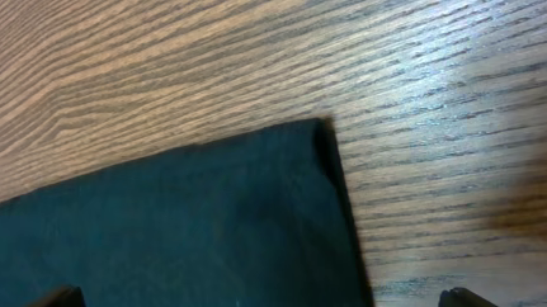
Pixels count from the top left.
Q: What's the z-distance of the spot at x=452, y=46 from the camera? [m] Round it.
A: It's 0.11m away.
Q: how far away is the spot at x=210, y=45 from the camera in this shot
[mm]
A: 149mm or so.
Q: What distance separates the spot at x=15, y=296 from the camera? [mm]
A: The camera is 236mm from the spot at x=15, y=296.
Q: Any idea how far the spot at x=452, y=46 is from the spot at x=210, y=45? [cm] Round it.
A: About 8cm, straight-line.
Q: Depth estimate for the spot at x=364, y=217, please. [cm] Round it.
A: It's roughly 13cm from the lens.
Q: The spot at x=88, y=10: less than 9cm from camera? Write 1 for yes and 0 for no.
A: 0
